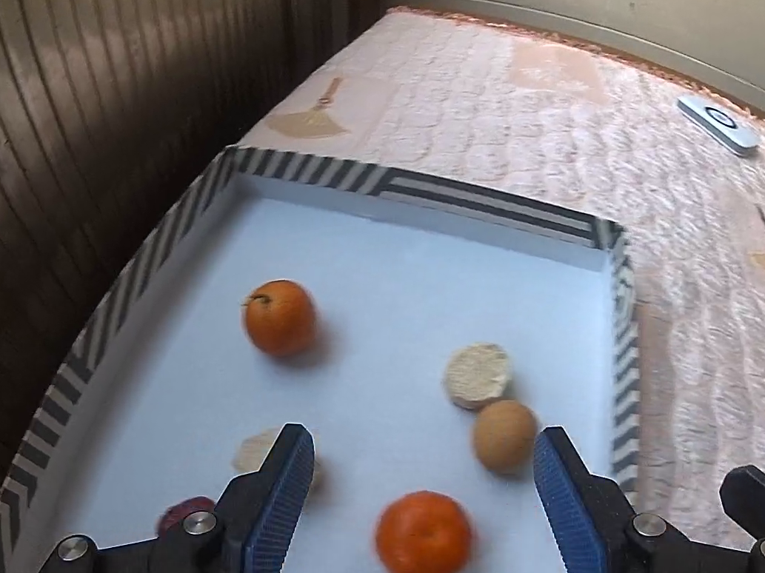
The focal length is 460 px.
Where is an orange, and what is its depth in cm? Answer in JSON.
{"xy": [425, 534], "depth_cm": 13.5}
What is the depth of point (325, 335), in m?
0.207
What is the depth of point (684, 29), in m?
0.543
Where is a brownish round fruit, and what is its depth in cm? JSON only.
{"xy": [503, 430], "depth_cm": 16.2}
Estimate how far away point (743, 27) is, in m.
0.493
